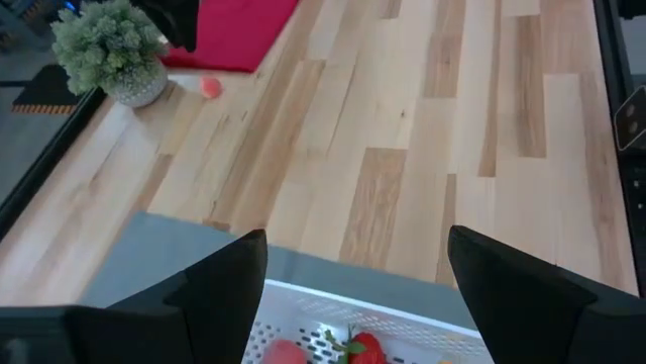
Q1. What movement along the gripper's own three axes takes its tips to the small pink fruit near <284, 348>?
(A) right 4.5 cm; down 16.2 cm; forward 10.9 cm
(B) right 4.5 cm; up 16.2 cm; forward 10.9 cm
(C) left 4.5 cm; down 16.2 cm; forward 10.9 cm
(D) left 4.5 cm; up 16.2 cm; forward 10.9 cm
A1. C

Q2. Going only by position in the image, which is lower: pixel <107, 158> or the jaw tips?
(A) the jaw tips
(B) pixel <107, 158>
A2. A

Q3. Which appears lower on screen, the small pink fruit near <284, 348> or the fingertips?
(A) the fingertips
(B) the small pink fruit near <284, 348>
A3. B

